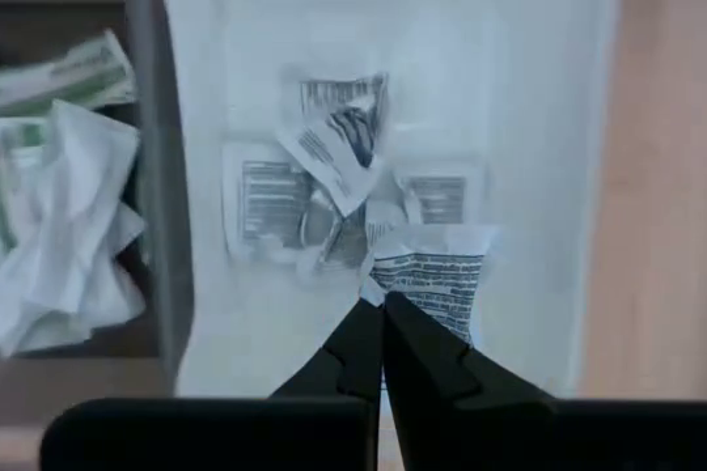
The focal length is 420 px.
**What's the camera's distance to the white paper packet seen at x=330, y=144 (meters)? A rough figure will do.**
0.19 meters

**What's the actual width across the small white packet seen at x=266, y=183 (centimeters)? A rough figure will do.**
4 centimeters

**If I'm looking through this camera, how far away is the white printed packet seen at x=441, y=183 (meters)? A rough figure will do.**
0.21 meters

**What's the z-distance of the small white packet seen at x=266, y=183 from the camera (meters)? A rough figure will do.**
0.20 meters

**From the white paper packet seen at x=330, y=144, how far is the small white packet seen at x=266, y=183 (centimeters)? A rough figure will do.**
4 centimeters

